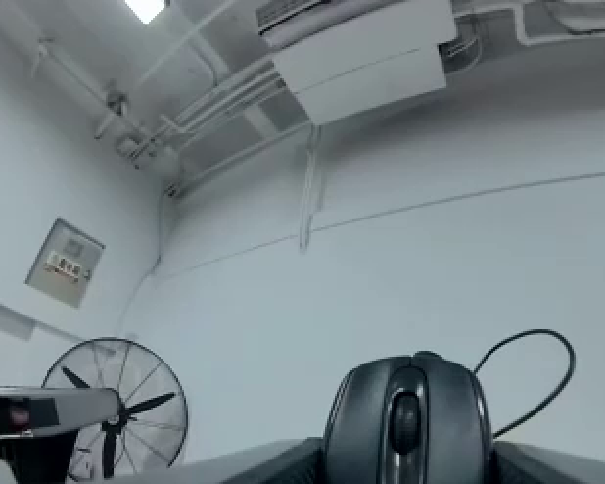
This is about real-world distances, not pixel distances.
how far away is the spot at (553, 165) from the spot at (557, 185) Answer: 13cm
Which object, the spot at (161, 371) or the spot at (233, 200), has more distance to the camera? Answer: the spot at (233, 200)
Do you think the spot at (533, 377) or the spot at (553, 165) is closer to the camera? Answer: the spot at (533, 377)
